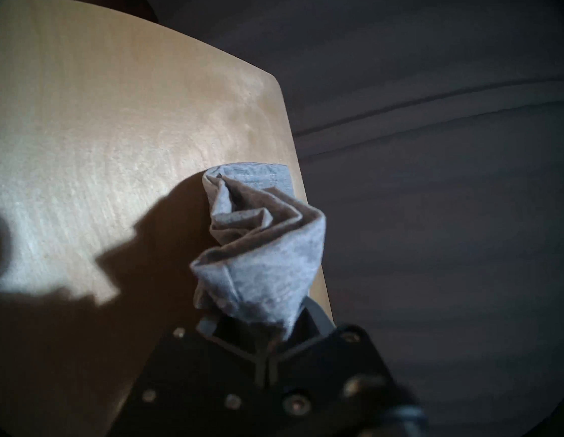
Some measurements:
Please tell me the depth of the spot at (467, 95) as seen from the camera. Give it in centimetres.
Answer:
60.9
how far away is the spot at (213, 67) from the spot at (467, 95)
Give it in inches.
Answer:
29.4
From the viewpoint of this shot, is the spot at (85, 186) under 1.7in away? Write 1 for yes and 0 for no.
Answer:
0
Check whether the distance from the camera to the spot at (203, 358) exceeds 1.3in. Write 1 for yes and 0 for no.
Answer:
1
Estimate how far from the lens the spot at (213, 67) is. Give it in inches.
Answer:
7.8
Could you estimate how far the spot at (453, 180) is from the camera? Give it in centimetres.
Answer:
69.7
